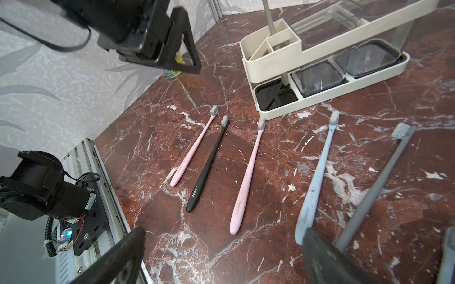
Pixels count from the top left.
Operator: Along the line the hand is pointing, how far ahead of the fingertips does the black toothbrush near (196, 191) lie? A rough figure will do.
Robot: Around 14cm.
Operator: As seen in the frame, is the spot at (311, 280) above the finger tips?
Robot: No.
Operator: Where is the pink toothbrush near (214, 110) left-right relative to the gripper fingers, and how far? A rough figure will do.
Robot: Left by 2cm.
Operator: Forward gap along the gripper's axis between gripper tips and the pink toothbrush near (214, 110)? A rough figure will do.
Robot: Around 29cm.
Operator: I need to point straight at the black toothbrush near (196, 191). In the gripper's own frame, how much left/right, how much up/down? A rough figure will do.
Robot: Left by 4cm; down by 10cm.
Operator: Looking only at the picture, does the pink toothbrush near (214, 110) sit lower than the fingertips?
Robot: No.
